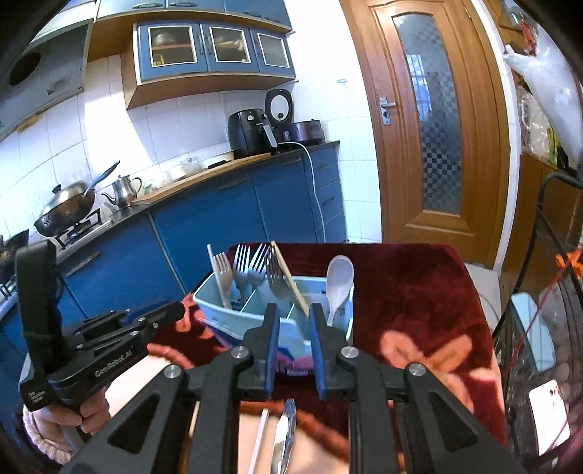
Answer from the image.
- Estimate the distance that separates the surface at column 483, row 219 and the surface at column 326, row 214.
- 1.039 metres
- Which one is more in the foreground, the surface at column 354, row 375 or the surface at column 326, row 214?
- The surface at column 354, row 375
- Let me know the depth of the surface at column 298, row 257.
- 0.514 metres
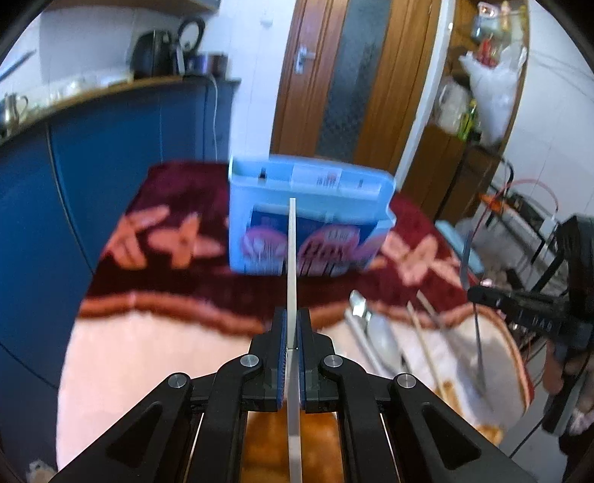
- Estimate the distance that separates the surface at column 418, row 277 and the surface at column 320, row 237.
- 0.178 metres
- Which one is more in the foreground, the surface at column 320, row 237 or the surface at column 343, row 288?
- The surface at column 320, row 237
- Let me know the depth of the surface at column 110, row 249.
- 0.247 metres
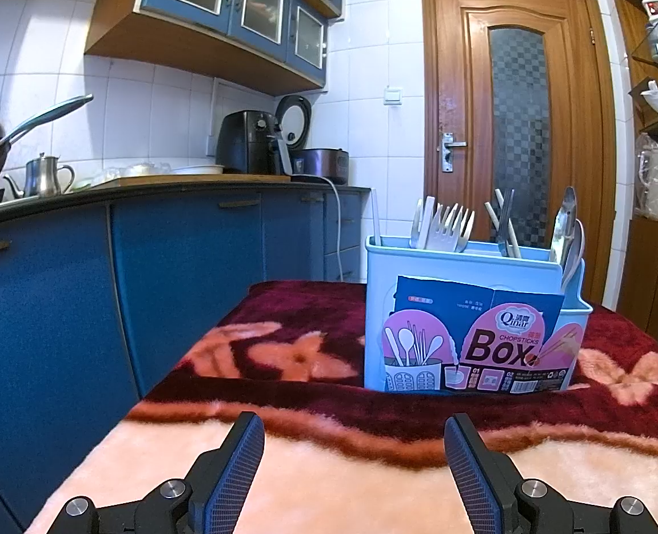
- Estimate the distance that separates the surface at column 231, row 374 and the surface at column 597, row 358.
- 0.385 metres
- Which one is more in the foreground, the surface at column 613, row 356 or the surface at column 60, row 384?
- The surface at column 613, row 356
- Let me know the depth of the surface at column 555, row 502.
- 0.056 metres
